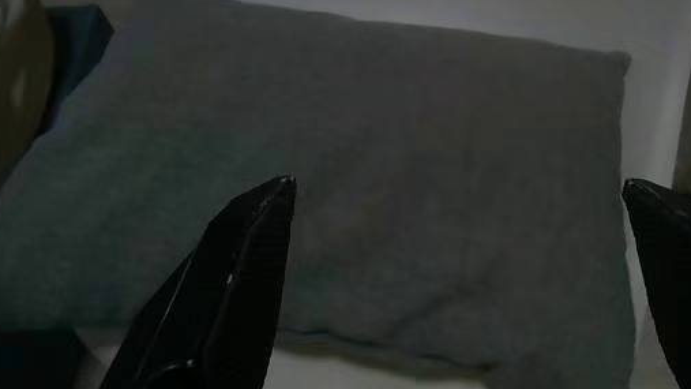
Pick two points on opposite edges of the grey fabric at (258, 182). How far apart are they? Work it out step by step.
Physical span ~ 38.0 cm
Endpoints: (40, 139), (623, 255)
Span in the image = sqrt((623 - 40)**2 + (255 - 139)**2) = 594 px
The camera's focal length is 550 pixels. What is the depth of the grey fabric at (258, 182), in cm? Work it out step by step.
Depth = focal length * physical span / span in the image = 550 * 38.0 / 594 = 35.2 cm
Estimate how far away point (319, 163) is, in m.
0.325
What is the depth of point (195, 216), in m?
0.319
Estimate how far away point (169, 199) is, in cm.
32.4
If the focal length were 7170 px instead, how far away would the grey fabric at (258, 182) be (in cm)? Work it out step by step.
Depth = focal length * physical span / span in the image = 7170 * 38.0 / 594 = 458.7 cm
